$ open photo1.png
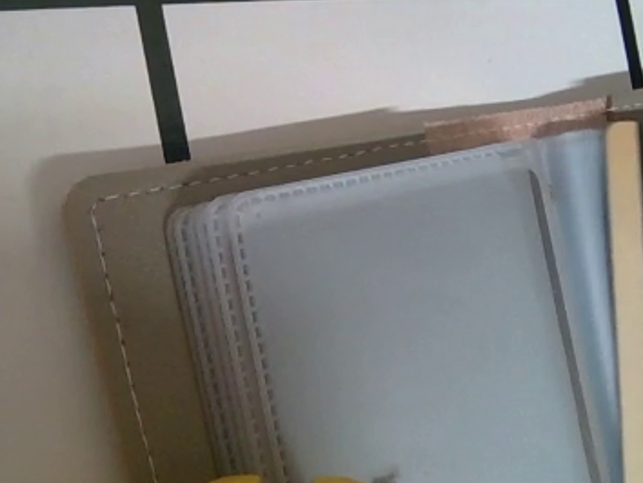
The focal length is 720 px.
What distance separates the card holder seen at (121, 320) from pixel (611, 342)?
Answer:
8.4 centimeters
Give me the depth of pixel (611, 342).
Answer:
12.7 centimeters
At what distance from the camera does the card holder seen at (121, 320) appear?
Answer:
9.4 centimeters
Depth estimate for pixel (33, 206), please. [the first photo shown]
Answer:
9.3 centimeters
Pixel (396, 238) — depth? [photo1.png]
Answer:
10.3 centimeters
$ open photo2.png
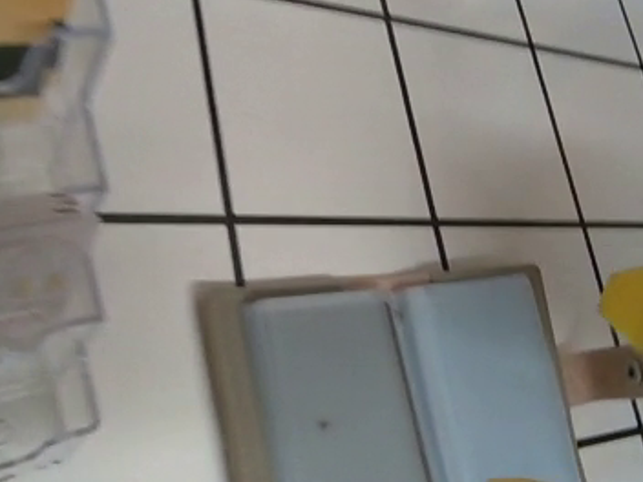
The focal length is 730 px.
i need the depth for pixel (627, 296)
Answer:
24.0 centimeters
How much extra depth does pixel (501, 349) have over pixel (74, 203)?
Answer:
16.2 centimeters
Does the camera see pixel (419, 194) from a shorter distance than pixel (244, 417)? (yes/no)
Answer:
no
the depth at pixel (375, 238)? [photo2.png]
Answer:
29.4 centimeters
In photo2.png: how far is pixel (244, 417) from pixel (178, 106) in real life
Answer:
11.3 centimeters
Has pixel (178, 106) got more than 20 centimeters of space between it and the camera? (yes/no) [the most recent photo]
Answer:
yes
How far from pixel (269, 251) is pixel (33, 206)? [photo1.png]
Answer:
3.2 centimeters
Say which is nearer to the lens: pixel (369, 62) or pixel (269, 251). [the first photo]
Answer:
pixel (269, 251)
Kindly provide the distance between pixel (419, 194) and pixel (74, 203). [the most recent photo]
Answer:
19.5 centimeters
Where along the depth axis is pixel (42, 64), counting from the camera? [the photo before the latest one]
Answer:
9.5 centimeters
